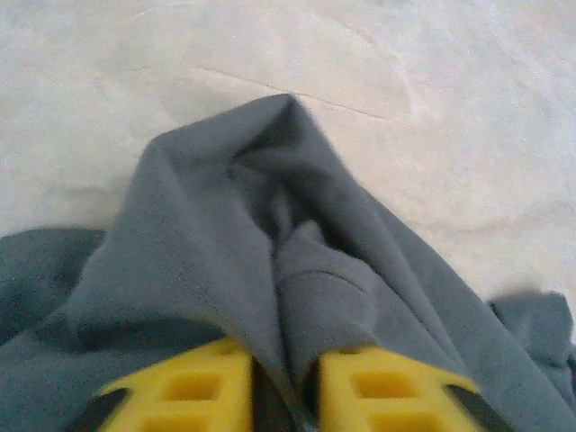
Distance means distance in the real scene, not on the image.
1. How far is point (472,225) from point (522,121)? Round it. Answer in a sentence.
That's roughly 8cm.
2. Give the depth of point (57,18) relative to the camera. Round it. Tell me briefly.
Roughly 13cm from the viewpoint.
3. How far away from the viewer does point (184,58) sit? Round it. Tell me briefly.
15cm or so.
